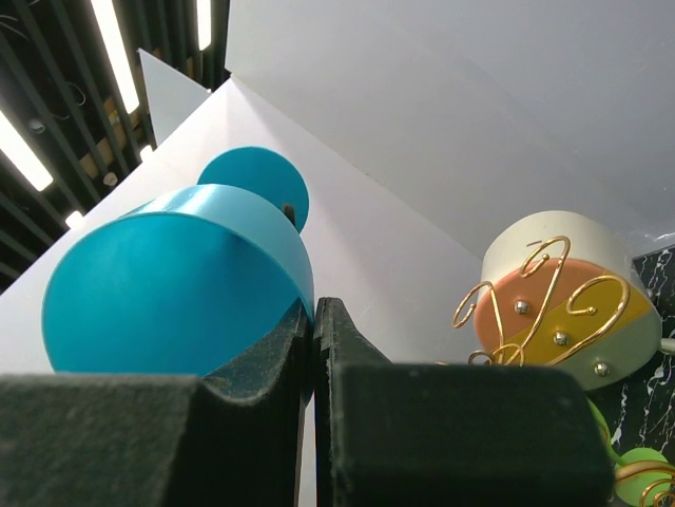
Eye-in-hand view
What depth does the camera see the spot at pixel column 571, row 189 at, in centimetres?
About 78.3cm.

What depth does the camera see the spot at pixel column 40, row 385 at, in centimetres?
About 3.3cm.

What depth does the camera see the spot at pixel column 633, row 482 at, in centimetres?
About 33.7cm.

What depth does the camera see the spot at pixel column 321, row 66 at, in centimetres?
About 88.7cm.

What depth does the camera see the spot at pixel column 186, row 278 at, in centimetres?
About 17.2cm.

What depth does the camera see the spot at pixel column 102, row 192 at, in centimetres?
About 325.9cm.

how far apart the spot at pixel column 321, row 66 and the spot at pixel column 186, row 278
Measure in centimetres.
About 82.9cm.

